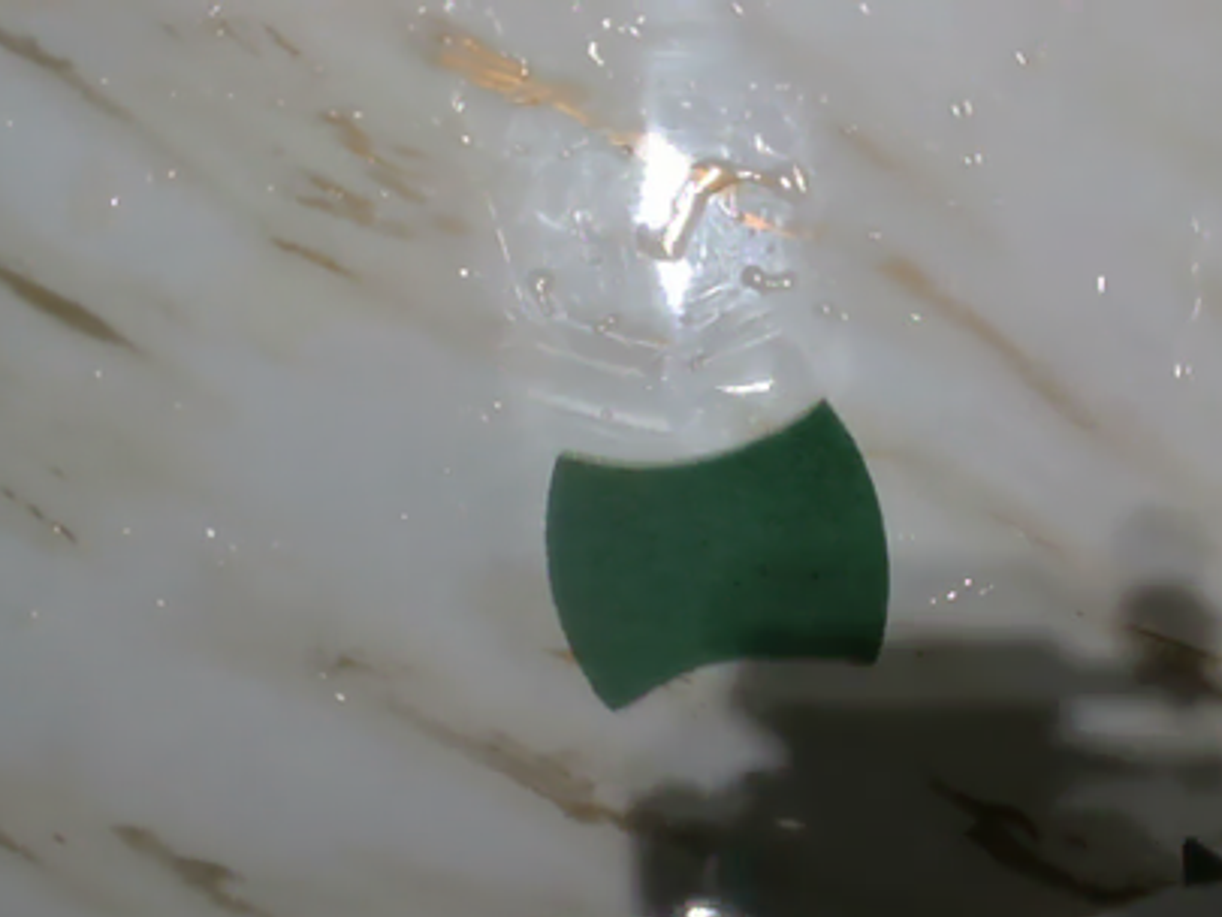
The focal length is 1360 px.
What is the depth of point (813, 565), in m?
0.429
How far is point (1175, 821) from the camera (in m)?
0.440
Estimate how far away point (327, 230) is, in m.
0.415
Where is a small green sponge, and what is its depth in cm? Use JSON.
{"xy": [716, 556], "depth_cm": 42.8}
